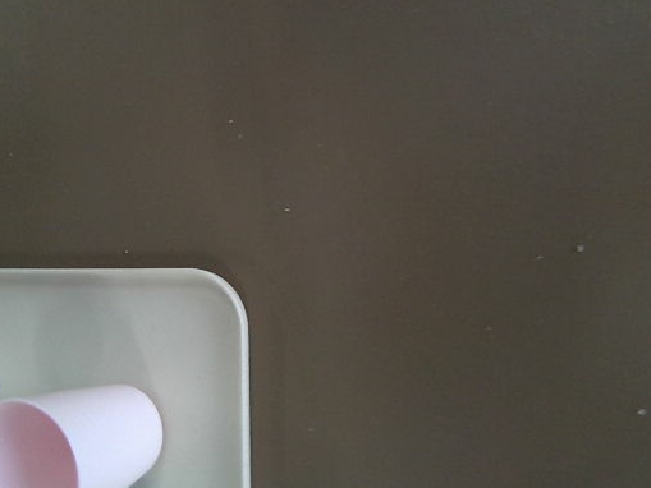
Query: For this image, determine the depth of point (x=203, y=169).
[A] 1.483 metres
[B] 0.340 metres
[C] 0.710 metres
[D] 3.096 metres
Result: [B]
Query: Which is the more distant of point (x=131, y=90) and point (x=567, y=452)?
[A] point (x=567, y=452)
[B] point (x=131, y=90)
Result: [B]
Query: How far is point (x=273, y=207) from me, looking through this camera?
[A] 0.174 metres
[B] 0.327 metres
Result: [B]
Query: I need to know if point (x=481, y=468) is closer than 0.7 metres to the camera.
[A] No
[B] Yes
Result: [B]
